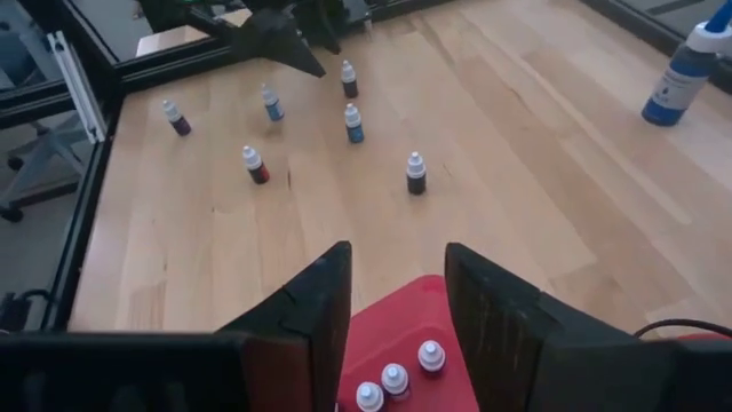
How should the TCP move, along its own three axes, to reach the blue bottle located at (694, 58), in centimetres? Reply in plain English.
To touch the blue bottle located at (694, 58), the robot must shift its gripper 28.3 centimeters right, 6.3 centimeters up and 25.9 centimeters forward.
